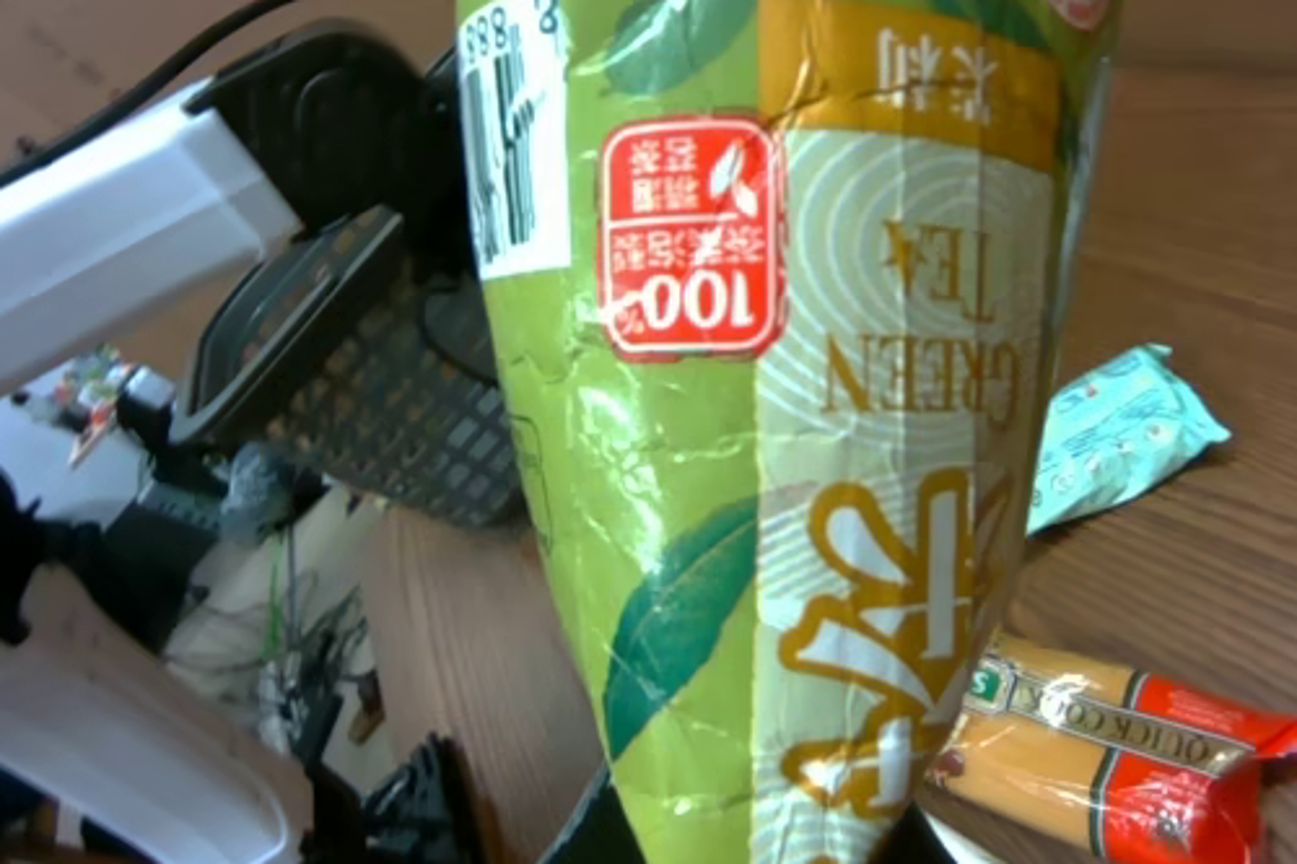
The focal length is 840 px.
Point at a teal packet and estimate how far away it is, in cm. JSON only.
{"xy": [1129, 419], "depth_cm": 43.8}
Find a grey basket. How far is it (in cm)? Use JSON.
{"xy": [346, 369], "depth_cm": 62.6}
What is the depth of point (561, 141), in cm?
6.7
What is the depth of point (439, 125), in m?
0.309
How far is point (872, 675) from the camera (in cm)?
6.9
